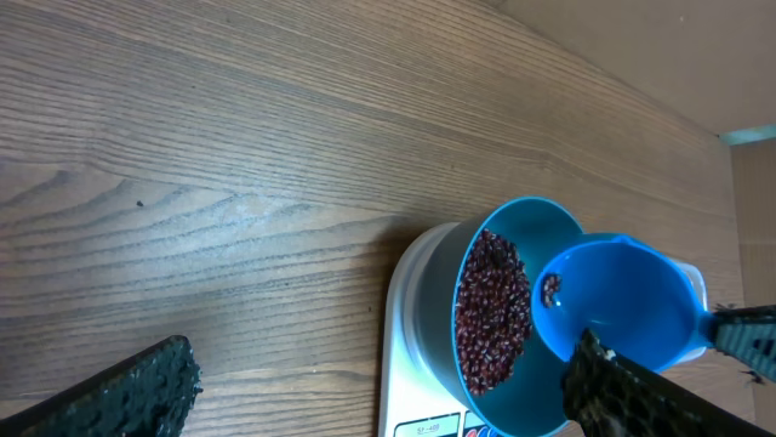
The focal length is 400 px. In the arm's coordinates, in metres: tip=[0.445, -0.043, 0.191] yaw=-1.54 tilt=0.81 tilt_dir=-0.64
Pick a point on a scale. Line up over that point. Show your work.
Scale: pixel (421, 412)
Where the gripper would land: (221, 305)
Error right in the image ≈ 0.150 m
Error up in the image ≈ -0.086 m
Image right, in the arm's axes = (cos(yaw), sin(yaw)) = (cos(-1.54), sin(-1.54)) = (0.031, -1.000)
Image up, in the arm's axes = (-sin(yaw), cos(yaw)) = (1.000, 0.031)
Move = error right * image right + error up * image up = 0.150 * (0.031, -1.000) + (-0.086) * (1.000, 0.031) = (-0.081, -0.153) m
Target = tip + move = (0.445, -0.043) + (-0.081, -0.153) = (0.364, -0.196) m
Length of the move = sqrt((-0.081)^2 + (-0.153)^2) = 0.173 m
Lined up before moving (within 0.02 m)? 0.173 >= 0.02, so no
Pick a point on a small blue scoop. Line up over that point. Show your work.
Small blue scoop: pixel (623, 296)
Where the gripper would land: (221, 305)
Error right in the image ≈ 0.209 m
Error up in the image ≈ 0.009 m
Image right, in the arm's axes = (cos(yaw), sin(yaw)) = (cos(-1.54), sin(-1.54)) = (0.031, -1.000)
Image up, in the arm's axes = (-sin(yaw), cos(yaw)) = (1.000, 0.031)
Move = error right * image right + error up * image up = 0.209 * (0.031, -1.000) + 0.009 * (1.000, 0.031) = (0.015, -0.209) m
Target = tip + move = (0.445, -0.043) + (0.015, -0.209) = (0.460, -0.252) m
Length of the move = sqrt(0.015^2 + (-0.209)^2) = 0.210 m
Lined up before moving (within 0.02 m)? 0.210 >= 0.02, so no
